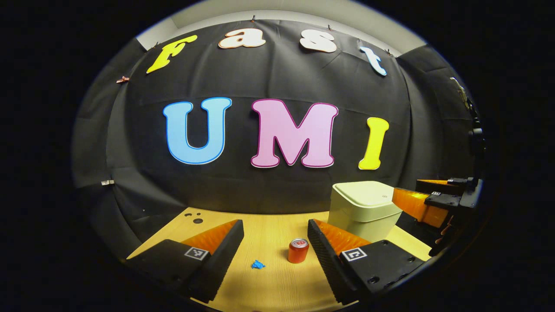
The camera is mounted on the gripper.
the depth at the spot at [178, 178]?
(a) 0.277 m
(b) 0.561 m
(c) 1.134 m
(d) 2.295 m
(b) 0.561 m
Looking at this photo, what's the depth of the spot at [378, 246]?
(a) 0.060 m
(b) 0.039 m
(a) 0.060 m
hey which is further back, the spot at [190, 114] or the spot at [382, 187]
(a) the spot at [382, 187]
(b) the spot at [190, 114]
(b) the spot at [190, 114]
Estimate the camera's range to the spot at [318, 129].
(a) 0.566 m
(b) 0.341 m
(a) 0.566 m
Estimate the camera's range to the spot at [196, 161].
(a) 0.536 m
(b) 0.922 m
(a) 0.536 m
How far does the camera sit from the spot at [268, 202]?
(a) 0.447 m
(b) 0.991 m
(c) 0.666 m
(c) 0.666 m
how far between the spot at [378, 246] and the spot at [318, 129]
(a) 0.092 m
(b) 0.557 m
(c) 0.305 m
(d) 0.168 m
(b) 0.557 m
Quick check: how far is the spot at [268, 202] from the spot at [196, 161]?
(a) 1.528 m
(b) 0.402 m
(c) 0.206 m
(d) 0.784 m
(b) 0.402 m
